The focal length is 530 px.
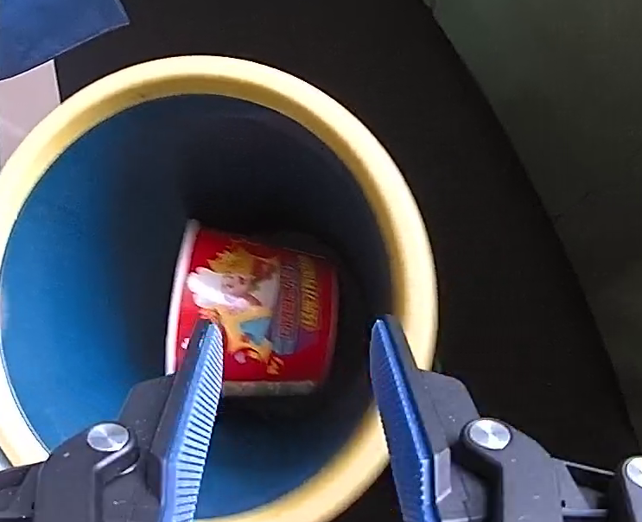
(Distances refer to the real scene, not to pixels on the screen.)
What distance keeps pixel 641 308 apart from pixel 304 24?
72.8 centimetres

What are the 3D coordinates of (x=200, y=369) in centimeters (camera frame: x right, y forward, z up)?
(-2.3, 9.9, -2.1)

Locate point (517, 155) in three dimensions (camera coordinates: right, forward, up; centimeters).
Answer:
(31.6, 80.0, 16.2)

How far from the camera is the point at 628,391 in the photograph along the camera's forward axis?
0.70m

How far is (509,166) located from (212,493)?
2.365 ft

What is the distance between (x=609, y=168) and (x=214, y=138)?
0.45 meters

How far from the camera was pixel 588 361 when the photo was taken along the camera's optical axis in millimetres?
750

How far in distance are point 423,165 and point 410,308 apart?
0.66 metres

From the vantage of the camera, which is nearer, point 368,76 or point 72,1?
point 72,1

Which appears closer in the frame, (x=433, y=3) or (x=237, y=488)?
(x=237, y=488)

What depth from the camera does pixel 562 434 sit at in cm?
74.5

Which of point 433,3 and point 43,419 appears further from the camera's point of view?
point 433,3

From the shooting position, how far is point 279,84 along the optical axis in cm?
22.5

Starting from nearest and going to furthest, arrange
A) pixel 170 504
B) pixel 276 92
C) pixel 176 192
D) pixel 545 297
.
pixel 170 504 → pixel 276 92 → pixel 176 192 → pixel 545 297

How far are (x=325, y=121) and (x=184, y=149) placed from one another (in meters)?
0.08

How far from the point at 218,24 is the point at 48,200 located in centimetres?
81.7

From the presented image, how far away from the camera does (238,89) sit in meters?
0.23

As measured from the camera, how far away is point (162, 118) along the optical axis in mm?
242

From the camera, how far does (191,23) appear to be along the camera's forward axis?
947 mm

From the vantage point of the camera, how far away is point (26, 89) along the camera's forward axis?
3.184 ft

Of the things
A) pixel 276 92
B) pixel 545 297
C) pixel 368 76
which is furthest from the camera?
pixel 368 76

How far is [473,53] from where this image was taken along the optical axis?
30.39 inches

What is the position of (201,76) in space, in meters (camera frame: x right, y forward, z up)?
(-0.053, 0.224, 0.082)
